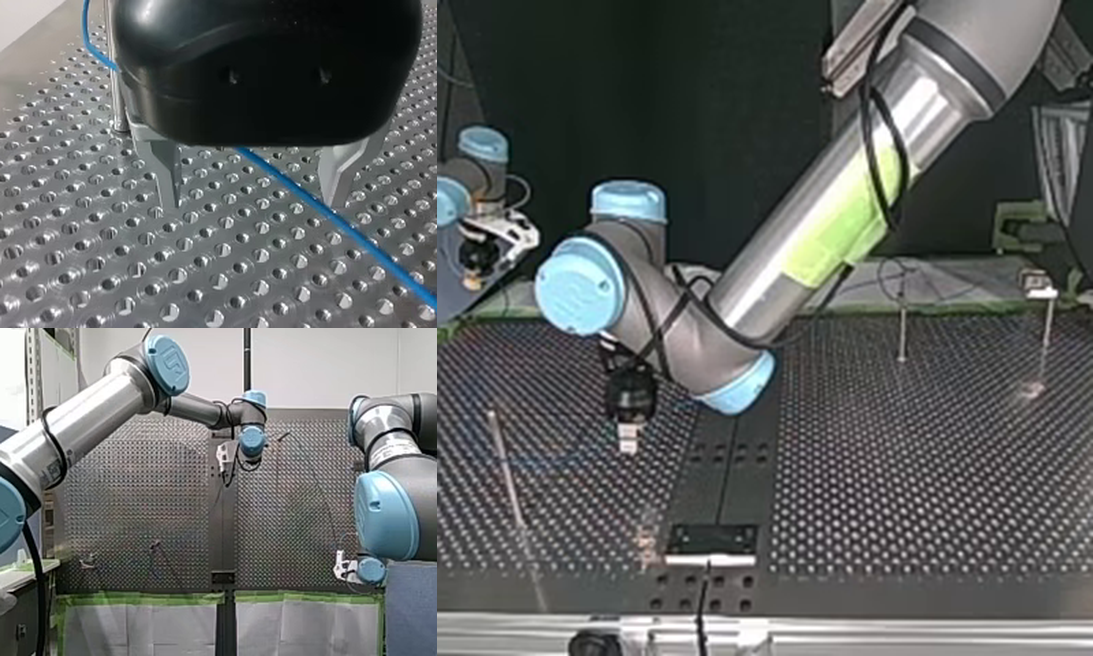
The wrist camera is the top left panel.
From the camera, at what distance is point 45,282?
0.621 ft

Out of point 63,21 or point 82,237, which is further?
point 63,21

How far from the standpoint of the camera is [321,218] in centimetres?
24.0

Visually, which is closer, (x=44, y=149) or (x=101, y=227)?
(x=101, y=227)

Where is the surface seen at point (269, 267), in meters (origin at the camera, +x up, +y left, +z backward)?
(-0.052, -0.026, -0.208)

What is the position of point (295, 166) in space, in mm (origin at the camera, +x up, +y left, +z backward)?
(-1, -52, -278)

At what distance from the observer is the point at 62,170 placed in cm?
25.1

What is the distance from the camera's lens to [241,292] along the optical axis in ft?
0.639

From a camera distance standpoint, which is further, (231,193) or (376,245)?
(231,193)

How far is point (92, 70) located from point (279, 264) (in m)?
0.238

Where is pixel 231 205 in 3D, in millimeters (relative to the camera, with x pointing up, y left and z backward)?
(-24, -8, -241)

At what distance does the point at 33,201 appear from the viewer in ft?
0.749

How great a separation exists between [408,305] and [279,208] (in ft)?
0.273

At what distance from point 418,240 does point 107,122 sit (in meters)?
0.215

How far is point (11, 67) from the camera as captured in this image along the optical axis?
1.129 ft

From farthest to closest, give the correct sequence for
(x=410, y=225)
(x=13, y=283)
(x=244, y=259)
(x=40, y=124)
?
(x=40, y=124) → (x=410, y=225) → (x=244, y=259) → (x=13, y=283)

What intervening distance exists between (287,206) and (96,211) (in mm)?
109

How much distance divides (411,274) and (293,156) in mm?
106

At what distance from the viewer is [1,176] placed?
0.243 m

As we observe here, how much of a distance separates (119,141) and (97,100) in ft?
0.180

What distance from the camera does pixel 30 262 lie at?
19.8 cm

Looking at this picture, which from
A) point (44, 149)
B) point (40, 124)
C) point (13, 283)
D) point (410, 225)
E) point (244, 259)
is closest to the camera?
point (13, 283)

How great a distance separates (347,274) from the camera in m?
0.209
